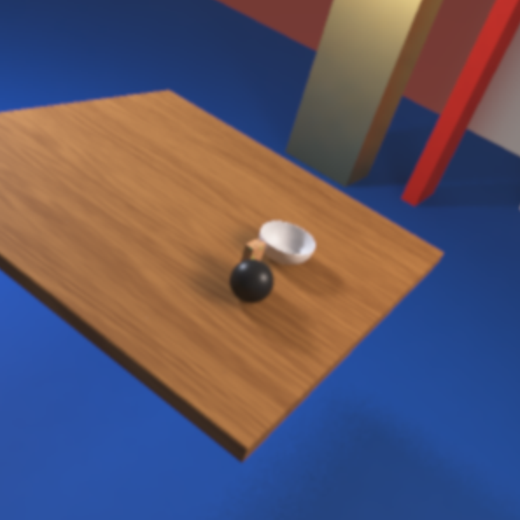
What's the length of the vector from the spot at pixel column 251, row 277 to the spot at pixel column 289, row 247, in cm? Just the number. 21.1
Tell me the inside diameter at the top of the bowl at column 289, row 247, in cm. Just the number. 9.4
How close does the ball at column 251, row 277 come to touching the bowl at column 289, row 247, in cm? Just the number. 7.0
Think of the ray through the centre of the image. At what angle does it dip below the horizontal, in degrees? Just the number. 33
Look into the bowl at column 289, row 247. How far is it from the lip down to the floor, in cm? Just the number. 3.6
